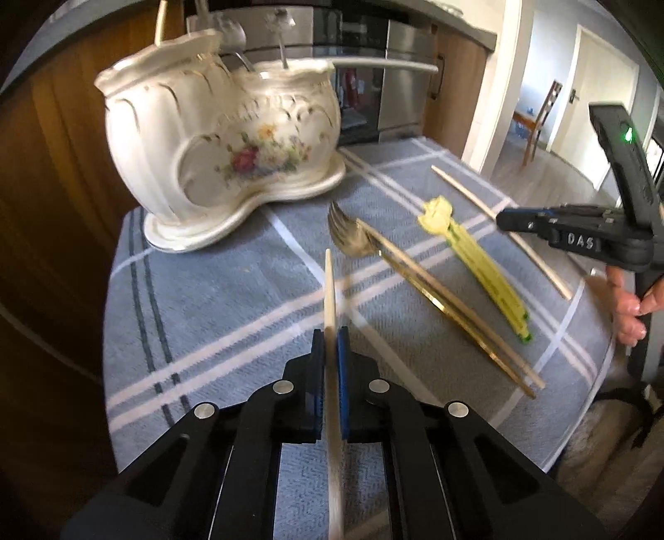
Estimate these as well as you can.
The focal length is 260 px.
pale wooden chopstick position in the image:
column 330, row 291
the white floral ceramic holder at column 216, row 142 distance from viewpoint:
0.121 metres
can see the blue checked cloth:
Y
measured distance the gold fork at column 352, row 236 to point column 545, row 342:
0.173 metres
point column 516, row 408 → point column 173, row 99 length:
0.261 metres
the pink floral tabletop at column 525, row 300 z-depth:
not found
